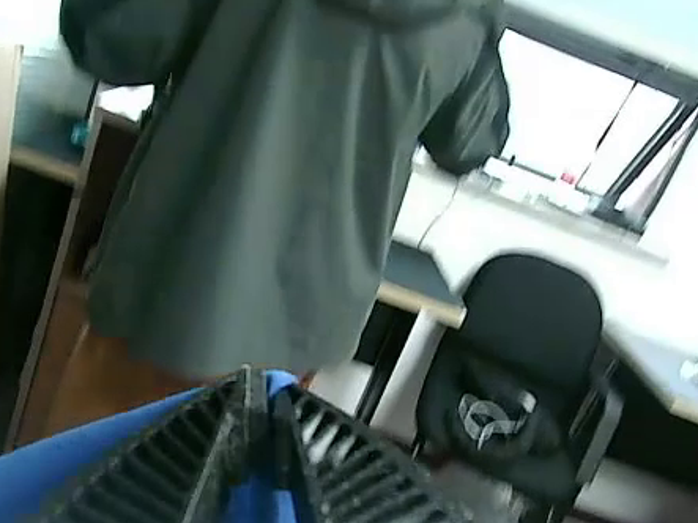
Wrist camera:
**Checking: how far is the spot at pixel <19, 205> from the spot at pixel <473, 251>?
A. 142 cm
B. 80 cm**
A

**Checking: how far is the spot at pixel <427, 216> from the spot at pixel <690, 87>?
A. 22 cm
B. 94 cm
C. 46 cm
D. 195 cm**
B

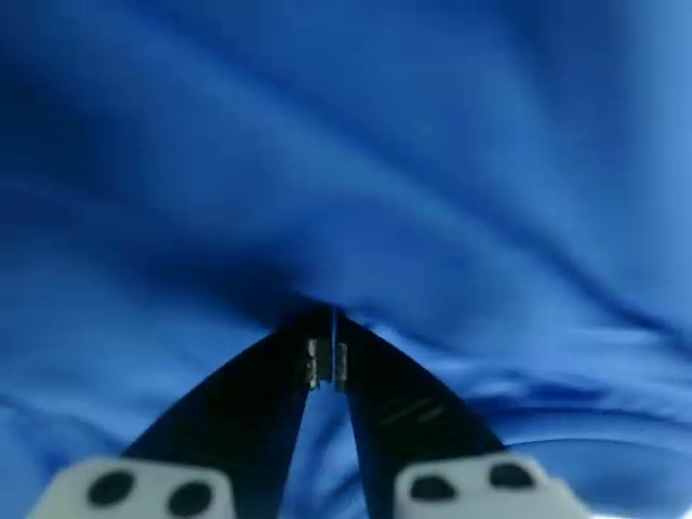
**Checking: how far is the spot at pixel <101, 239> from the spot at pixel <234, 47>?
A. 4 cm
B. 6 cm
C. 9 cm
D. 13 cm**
B

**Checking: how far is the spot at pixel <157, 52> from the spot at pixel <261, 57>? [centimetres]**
2 cm.

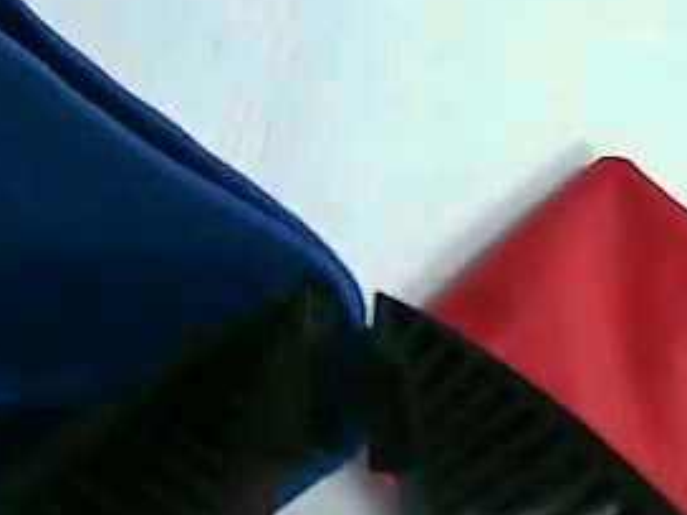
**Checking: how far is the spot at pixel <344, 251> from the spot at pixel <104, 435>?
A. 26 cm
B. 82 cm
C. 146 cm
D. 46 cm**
A

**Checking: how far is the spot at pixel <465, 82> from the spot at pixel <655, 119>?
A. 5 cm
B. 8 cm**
B

